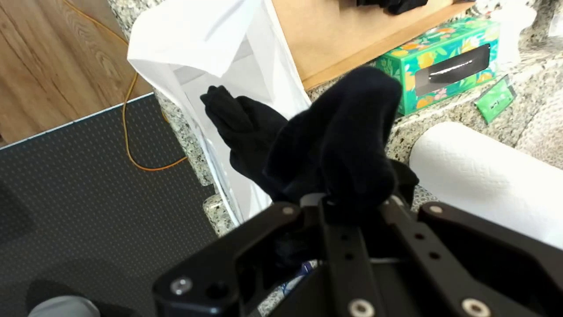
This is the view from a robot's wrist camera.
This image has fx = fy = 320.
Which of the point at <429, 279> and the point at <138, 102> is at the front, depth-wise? I'd say the point at <429, 279>.
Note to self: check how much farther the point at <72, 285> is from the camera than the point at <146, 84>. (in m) By about 0.27 meters.
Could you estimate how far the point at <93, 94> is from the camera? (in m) Its depth is about 1.27 meters.
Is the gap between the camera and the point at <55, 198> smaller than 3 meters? Yes
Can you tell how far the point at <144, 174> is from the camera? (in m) It's about 1.45 meters away.
